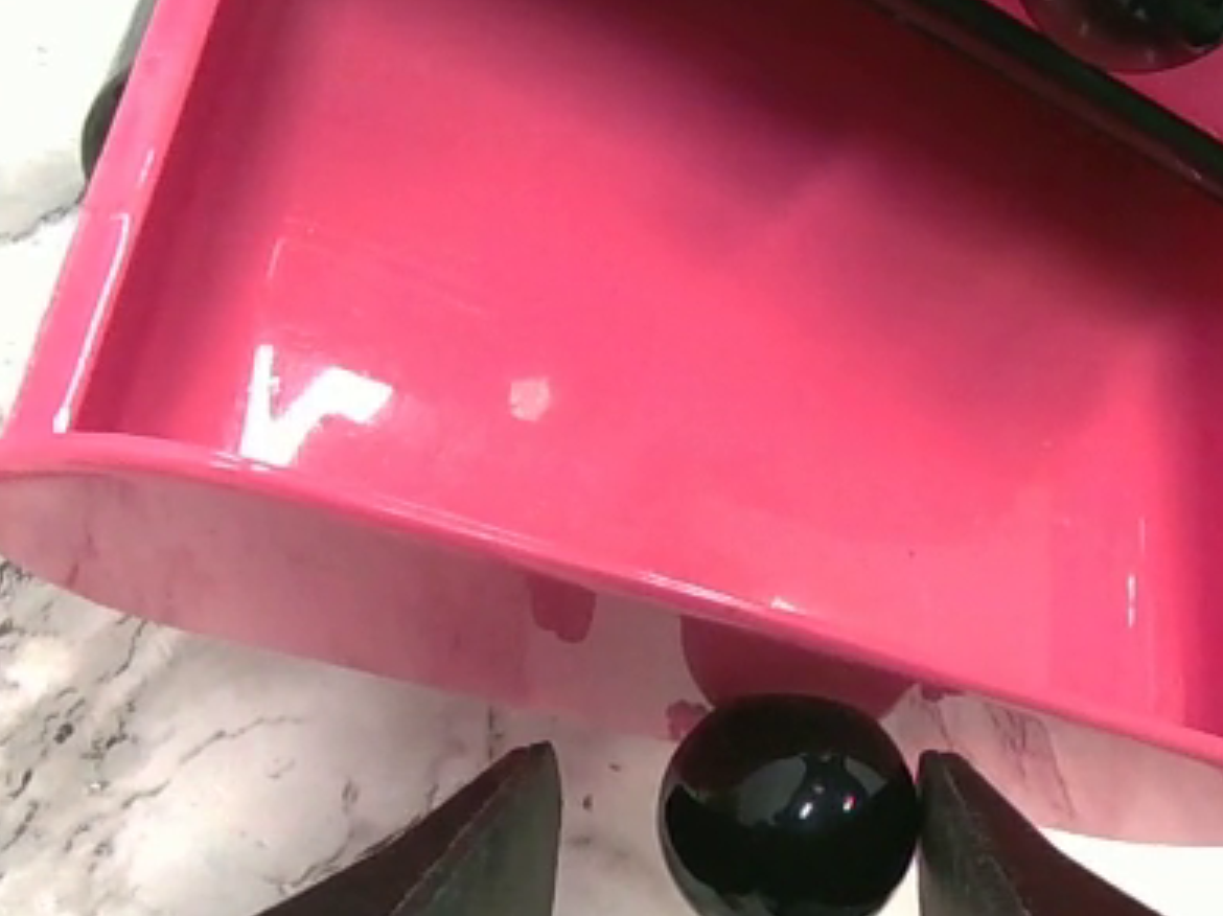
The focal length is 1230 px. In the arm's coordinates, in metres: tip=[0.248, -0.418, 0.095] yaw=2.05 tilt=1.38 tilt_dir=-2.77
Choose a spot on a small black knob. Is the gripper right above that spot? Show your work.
Small black knob: pixel (791, 804)
Where the gripper would land: (735, 779)
Offset right in the image ≈ -0.001 m
Offset up in the image ≈ -0.008 m
Image right, in the arm's axes = (cos(yaw), sin(yaw)) = (cos(2.05), sin(2.05)) = (-0.461, 0.887)
Image up, in the arm's axes = (-sin(yaw), cos(yaw)) = (-0.887, -0.461)
Move = offset right · image right + offset up · image up = -0.001 · (-0.461, 0.887) + (-0.008) · (-0.887, -0.461) = (0.008, 0.003) m
Goal = tip + move = (0.248, -0.418) + (0.008, 0.003) = (0.256, -0.415) m
Length of the move = √(0.008² + 0.003²) = 0.009 m
Lined up (within 0.02 m)? 0.009 < 0.02, so yes
